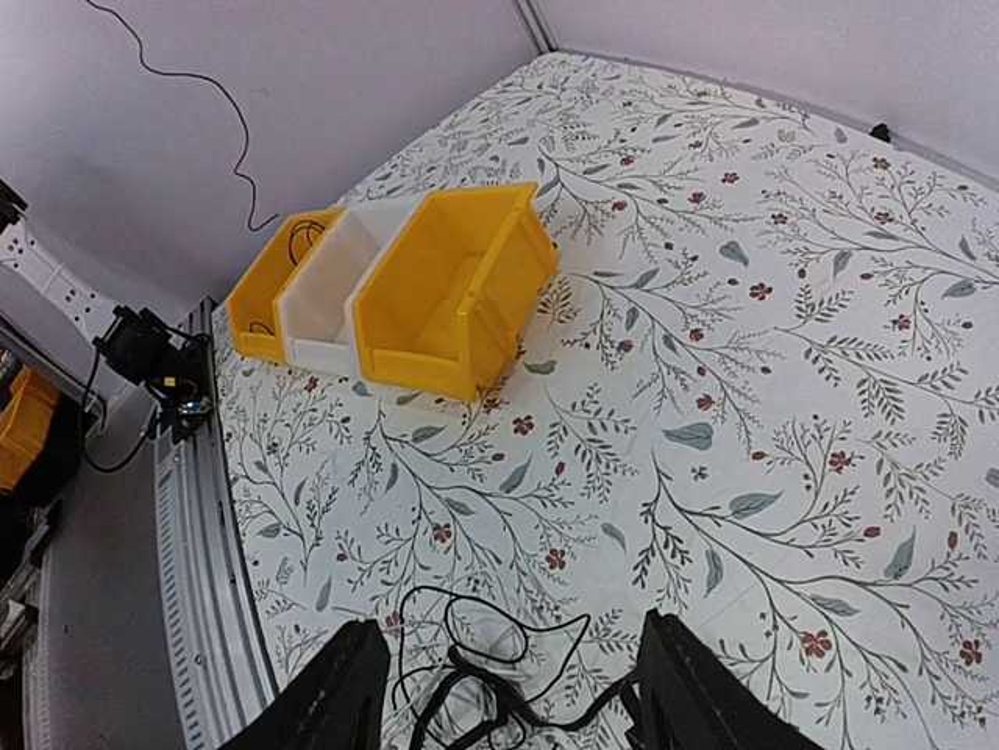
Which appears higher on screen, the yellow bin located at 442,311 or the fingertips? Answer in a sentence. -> In the frame, the yellow bin located at 442,311 appears higher than the fingertips.
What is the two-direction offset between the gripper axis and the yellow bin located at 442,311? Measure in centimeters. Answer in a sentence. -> Aligning the claw with the yellow bin located at 442,311 in the gripper frame takes 5.4 centimeters to the left and 7.0 centimeters down.
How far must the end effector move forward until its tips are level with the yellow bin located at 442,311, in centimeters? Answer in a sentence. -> Projected onto the approach axis, the distance from the fingertips to the yellow bin located at 442,311 comes to 40.3 centimeters.
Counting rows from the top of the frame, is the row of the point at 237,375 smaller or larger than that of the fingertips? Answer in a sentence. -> The row number is smaller for the point at 237,375.
